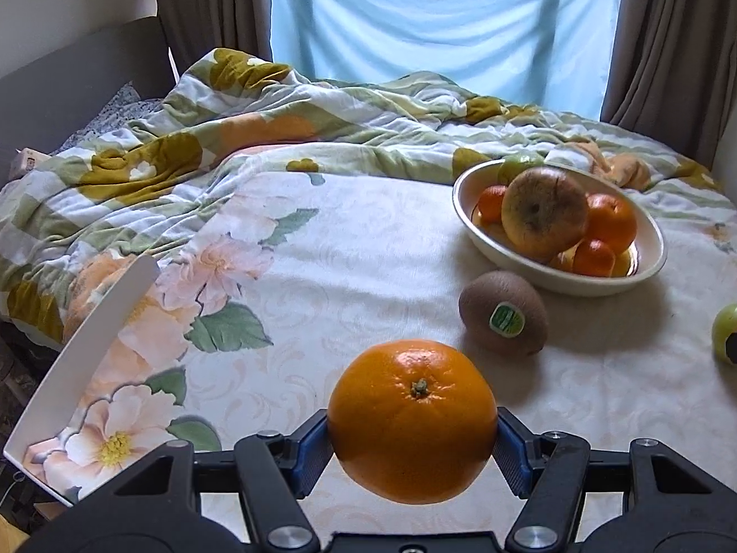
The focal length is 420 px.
the orange at column 411, row 420 span across = 5.1 cm.
the kiwi at column 501, row 309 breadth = 5.1 cm.
camera depth of the bowl = 32.6 cm.
farther from camera (the kiwi at column 501, row 309 vs the orange at column 411, row 420) = The kiwi.
distance from camera to the green apple at column 730, row 319 = 25.3 cm.
